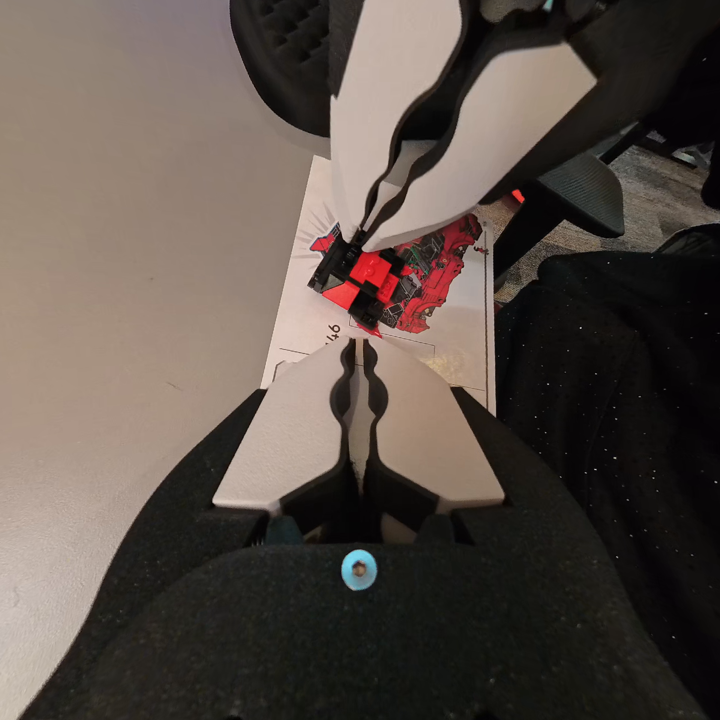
Can you measure the black chair seen at 577,194 to the open instruction booklet seen at 459,350? Measure in cm. Return JSON.
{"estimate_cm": 28.3}
Find how much deeper the black chair seen at 577,194 is than the open instruction booklet seen at 459,350 in this image. Measure in cm. Return JSON.
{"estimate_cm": 14.7}
How far into the scene is the spot at 709,285, counting from the camera? Measure in cm. Return JSON.
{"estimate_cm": 24.3}
What is the depth value of the spot at 564,396? Measure in cm. Return JSON.
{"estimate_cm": 19.0}
How much distance lies between the spot at 235,111 and the spot at 352,125, point to point? Measure in cm. Return JSON.
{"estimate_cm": 11.9}
